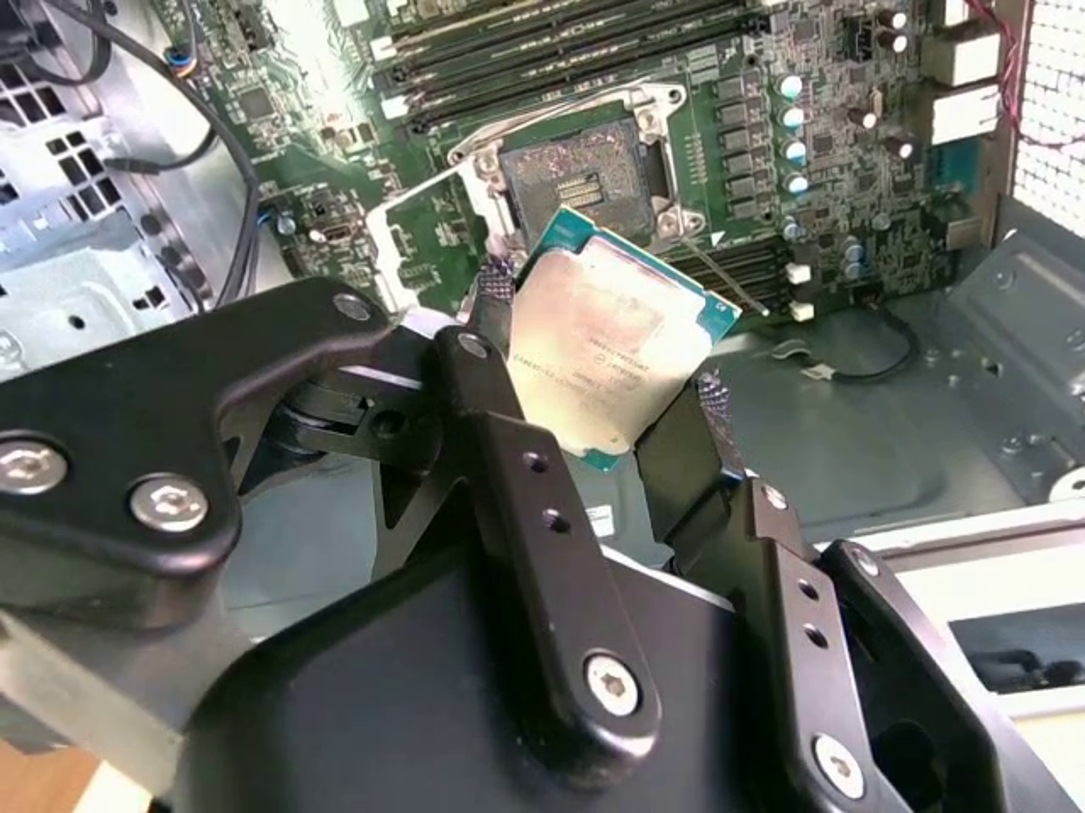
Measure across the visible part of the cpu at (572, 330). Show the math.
Real size ≈ 4.0 cm
Edges: (513, 294), (677, 393)
Size in pixels = √((677 - 513)² + (393 - 294)²) = 192 px
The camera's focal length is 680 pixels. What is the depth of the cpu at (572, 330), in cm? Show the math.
Depth = focal length × real size / size in pixels = 680 × 4.0 / 192 = 14.2 cm
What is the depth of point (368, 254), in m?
0.32
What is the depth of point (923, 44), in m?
0.26
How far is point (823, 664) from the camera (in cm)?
8.0
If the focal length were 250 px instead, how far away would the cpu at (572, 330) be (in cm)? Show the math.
Depth = focal length × real size / size in pixels = 250 × 4.0 / 192 = 5.2 cm
